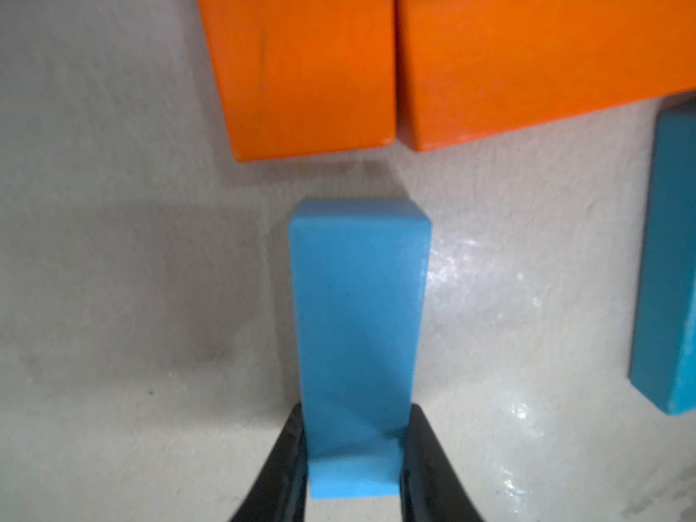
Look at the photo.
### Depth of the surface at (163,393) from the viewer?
The camera is 87 millimeters from the surface at (163,393).

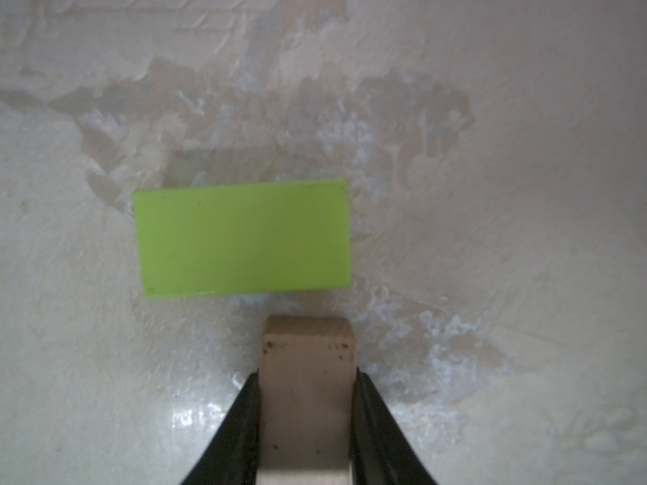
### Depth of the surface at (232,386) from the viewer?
The camera is 96 millimeters from the surface at (232,386).

